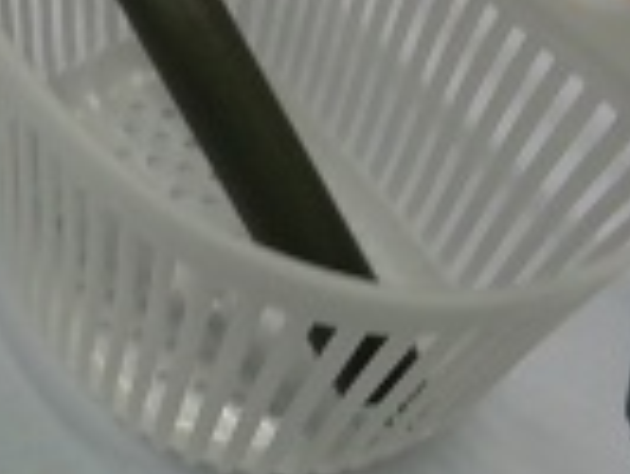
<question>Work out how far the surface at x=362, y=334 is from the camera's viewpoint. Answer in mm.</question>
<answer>156 millimeters</answer>
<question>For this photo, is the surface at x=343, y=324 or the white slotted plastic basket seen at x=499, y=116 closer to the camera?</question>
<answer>the surface at x=343, y=324</answer>
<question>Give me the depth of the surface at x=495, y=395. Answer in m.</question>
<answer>0.249 meters</answer>
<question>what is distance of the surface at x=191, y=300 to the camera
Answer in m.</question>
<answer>0.159 meters</answer>
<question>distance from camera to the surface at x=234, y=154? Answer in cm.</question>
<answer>18.4 centimeters</answer>
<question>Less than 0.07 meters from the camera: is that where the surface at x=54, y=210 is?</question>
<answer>no</answer>
